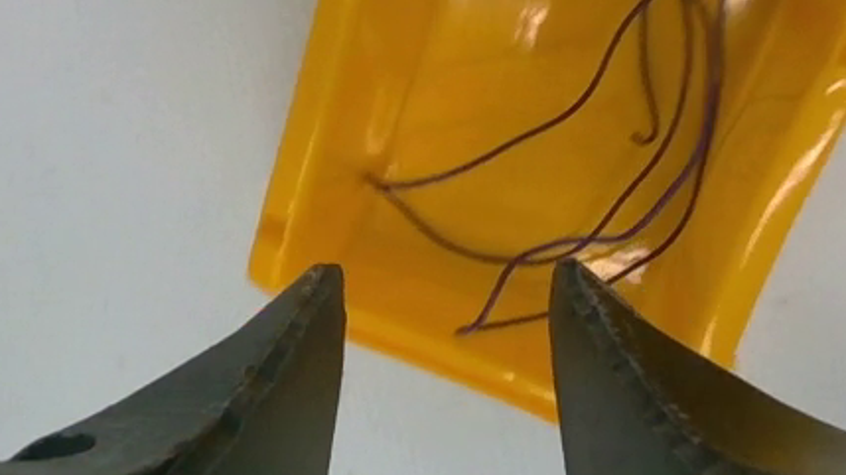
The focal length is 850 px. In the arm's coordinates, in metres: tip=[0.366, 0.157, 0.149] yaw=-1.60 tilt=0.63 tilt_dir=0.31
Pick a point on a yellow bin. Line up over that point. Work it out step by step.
Yellow bin: at (403, 89)
Where the gripper would land: (535, 104)
Error right in the picture ≈ -0.040 m
Error up in the picture ≈ 0.006 m
Picture right, in the arm's axes = (cos(yaw), sin(yaw)) = (cos(-1.60), sin(-1.60)) = (-0.029, -1.000)
Picture up, in the arm's axes = (-sin(yaw), cos(yaw)) = (1.000, -0.029)
Move = error right × picture right + error up × picture up = -0.040 × (-0.029, -1.000) + 0.006 × (1.000, -0.029) = (0.007, 0.040) m
New position = tip + move = (0.366, 0.157) + (0.007, 0.040) = (0.373, 0.197) m
Length of the move = √(0.007² + 0.040²) = 0.041 m
Lined up before moving (within 0.02 m)? 0.041 ≥ 0.02, so no
